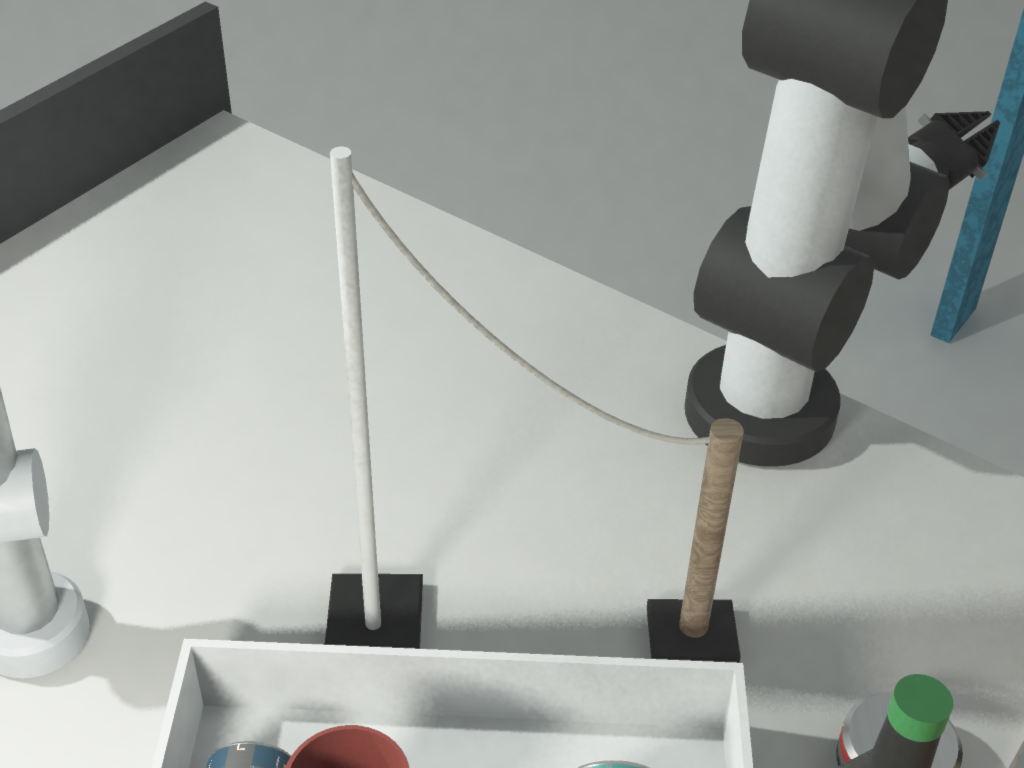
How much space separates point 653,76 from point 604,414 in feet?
8.330

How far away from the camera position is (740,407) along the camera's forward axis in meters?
1.282

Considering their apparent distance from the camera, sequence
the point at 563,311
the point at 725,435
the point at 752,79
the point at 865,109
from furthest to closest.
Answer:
the point at 752,79
the point at 563,311
the point at 865,109
the point at 725,435

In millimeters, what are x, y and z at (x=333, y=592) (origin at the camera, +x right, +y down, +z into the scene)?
(-141, 165, 1150)

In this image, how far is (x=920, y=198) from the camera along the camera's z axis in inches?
51.85

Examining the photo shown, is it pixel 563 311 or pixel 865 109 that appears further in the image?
pixel 563 311

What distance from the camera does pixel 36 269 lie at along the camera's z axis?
1.467 metres

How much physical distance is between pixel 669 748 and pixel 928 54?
0.552 m

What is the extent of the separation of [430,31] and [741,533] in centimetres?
252.8

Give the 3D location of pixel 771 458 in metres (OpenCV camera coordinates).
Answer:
(0.227, 0.065, 1.272)

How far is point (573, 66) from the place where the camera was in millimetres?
3416

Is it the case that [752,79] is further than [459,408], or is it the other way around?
[752,79]

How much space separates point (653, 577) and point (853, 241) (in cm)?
39.2

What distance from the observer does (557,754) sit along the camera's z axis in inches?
41.72

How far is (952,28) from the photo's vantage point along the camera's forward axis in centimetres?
358.8

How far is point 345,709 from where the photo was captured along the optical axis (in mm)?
1081

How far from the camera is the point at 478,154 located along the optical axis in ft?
10.290

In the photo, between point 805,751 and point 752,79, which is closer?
point 805,751

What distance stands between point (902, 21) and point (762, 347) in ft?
1.037

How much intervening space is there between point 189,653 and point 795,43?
618 millimetres

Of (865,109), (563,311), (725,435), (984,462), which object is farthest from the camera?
(563,311)

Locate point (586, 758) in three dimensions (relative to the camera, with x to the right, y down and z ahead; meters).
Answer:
(0.054, 0.273, 1.058)

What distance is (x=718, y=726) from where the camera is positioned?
1078 mm
